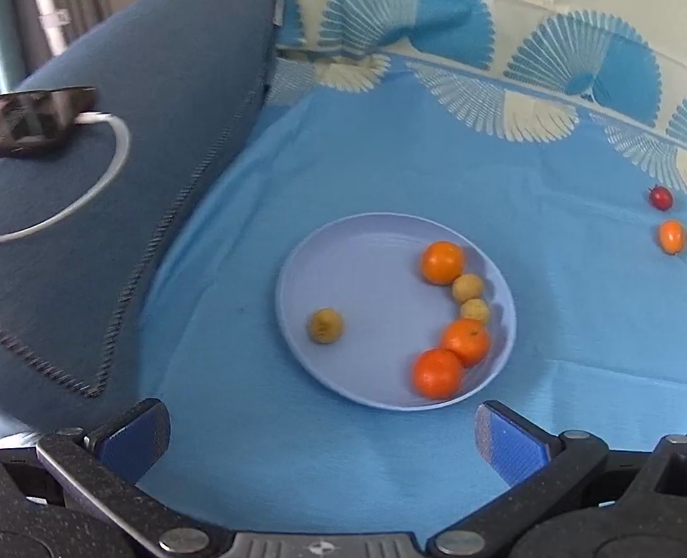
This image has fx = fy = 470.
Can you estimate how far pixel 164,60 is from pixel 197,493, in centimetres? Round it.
38 cm
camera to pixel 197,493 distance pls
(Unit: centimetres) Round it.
29 cm
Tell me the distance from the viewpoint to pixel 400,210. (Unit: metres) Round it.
0.48 m
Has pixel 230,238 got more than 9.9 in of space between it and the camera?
yes
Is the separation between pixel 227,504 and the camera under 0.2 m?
no
